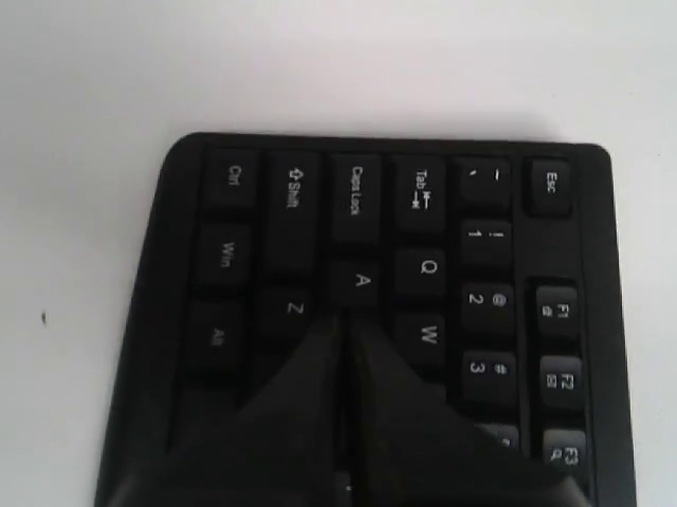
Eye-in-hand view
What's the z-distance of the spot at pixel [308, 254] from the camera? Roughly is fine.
15 cm or so.
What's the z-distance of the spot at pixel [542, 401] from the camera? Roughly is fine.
14 cm or so.
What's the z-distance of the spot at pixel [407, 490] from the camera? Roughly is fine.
5 cm or so.
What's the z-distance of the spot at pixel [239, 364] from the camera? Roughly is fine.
15 cm or so.
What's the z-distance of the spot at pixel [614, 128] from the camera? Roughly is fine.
18 cm or so.
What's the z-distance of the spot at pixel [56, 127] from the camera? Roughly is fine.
18 cm or so.
